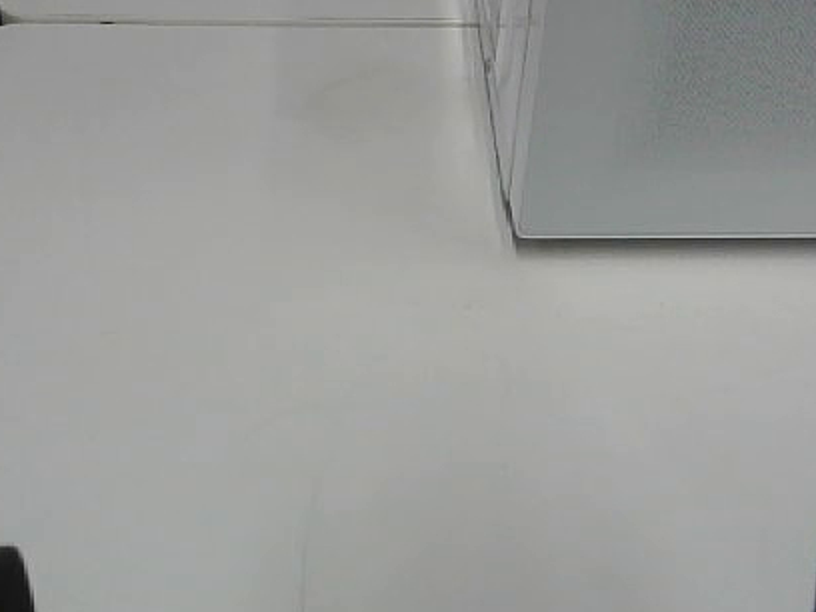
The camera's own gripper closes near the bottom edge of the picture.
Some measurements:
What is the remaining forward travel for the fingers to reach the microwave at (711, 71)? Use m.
Measured along the approach axis, the fingertips are short of the microwave by 0.360 m.
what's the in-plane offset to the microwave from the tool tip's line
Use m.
Aiming the tool tip at the microwave without moving forward requires 0.139 m right and 0.026 m up.
